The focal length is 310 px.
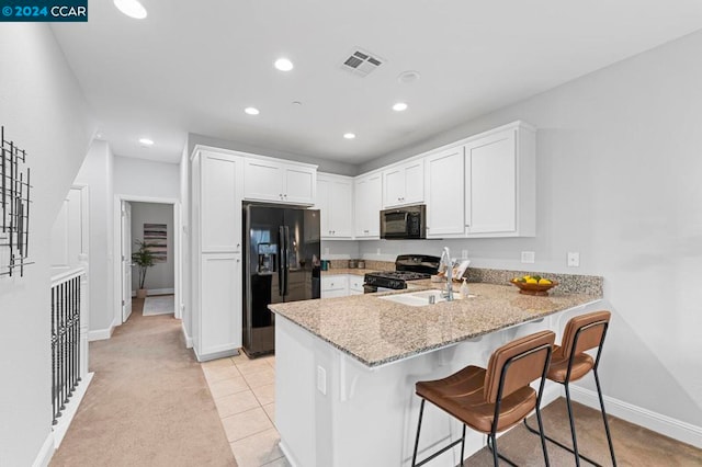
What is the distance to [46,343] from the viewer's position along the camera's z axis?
1.94 m

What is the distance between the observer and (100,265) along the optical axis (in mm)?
4270

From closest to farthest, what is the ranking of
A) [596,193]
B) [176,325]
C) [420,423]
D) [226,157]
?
[420,423] < [596,193] < [226,157] < [176,325]

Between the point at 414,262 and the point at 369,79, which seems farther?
the point at 414,262

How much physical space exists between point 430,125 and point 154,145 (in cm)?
384

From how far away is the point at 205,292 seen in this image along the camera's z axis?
11.4 feet

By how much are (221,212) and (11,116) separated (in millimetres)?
2115

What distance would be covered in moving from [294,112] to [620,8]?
264 centimetres

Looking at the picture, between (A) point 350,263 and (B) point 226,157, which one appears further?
(A) point 350,263

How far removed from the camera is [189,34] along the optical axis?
2053 mm

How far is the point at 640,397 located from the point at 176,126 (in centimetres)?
510

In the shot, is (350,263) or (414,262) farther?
(350,263)

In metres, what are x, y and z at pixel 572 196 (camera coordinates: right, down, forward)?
(1.91, -0.32, 2.65)

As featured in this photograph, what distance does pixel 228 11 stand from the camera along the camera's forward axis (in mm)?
1850

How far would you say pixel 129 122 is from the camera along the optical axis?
356 cm

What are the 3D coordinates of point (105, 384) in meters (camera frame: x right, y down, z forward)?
(-2.32, 1.43, 2.90)

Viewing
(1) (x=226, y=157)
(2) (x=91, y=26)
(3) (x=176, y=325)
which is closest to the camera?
(2) (x=91, y=26)

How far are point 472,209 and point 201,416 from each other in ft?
9.88

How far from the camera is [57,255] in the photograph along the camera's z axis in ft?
13.1

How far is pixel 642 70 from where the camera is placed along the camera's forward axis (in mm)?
2289

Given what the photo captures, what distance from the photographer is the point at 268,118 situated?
11.2 feet

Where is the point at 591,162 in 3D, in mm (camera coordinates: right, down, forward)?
(1997, -587, 2543)

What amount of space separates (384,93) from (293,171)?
171 cm
